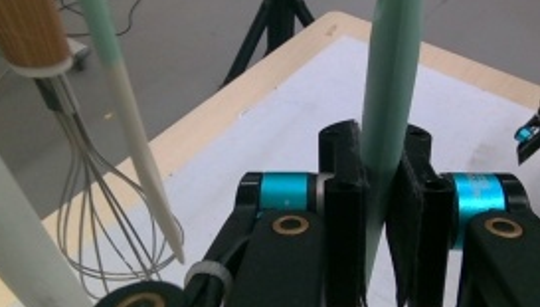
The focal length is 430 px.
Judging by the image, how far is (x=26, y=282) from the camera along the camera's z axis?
164 mm

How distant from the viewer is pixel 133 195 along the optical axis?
494 mm

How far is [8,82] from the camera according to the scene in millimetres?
1661

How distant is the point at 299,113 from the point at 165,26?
1540 mm

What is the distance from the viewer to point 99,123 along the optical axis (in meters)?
1.51

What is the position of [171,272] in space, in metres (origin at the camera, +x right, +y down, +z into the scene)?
(-0.091, 0.112, 0.428)

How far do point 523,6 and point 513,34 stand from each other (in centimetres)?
34.5

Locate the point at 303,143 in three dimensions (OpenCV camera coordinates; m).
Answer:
(0.044, -0.013, 0.545)

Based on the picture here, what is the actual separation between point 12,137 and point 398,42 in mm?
1616

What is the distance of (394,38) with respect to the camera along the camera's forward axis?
7.4 cm

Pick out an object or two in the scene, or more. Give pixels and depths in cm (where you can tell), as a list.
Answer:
- mint-handled utensil [111, 68]: 12.9 cm
- wooden-handled wire whisk [101, 204]

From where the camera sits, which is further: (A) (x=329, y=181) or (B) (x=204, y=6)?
(B) (x=204, y=6)

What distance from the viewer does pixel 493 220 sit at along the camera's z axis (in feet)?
0.22

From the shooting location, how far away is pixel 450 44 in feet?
6.17

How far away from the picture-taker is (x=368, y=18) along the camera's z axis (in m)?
2.03

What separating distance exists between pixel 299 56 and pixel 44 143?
1065mm

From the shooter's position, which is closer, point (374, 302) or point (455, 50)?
point (374, 302)

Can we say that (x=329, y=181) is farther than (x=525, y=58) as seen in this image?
No
